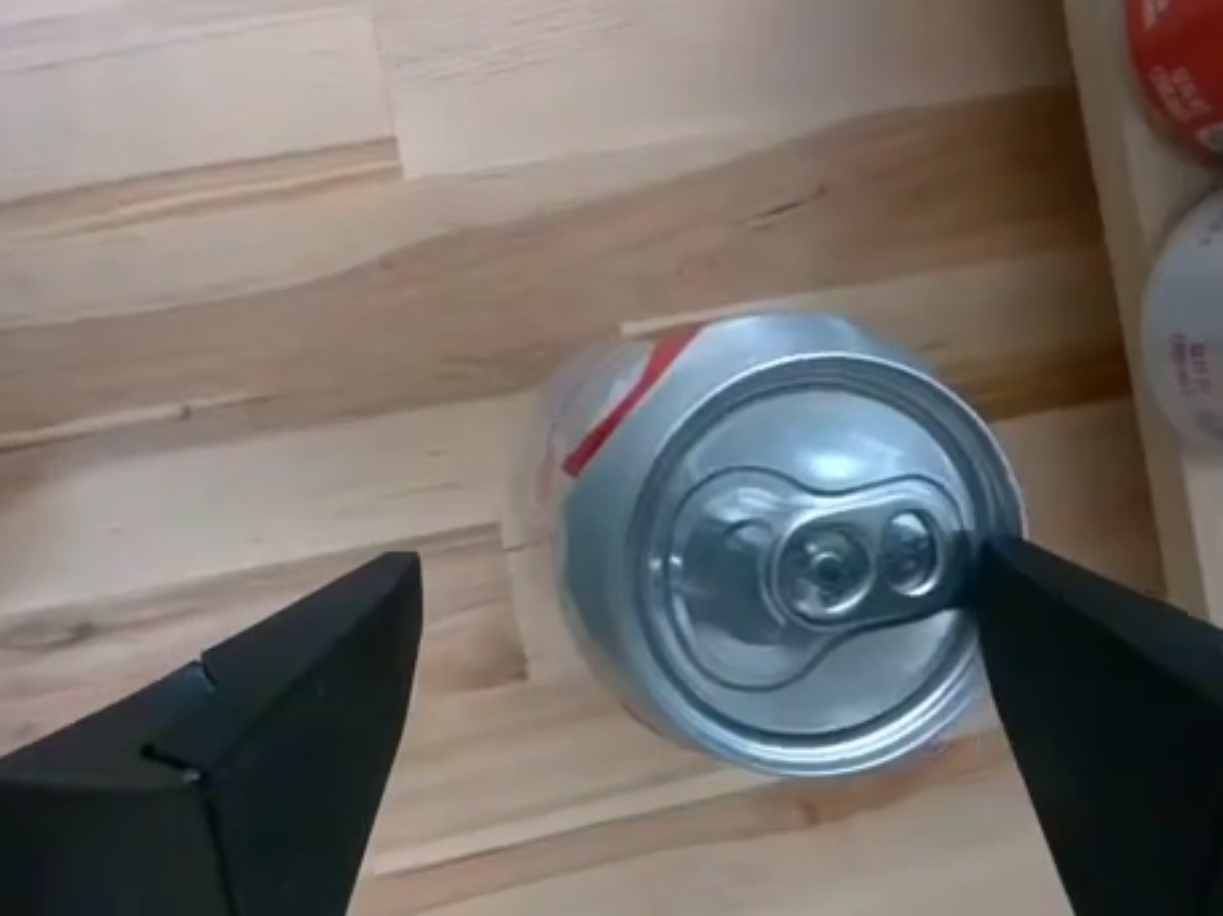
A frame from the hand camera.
the silver can at (782, 486) span across	0.059m.
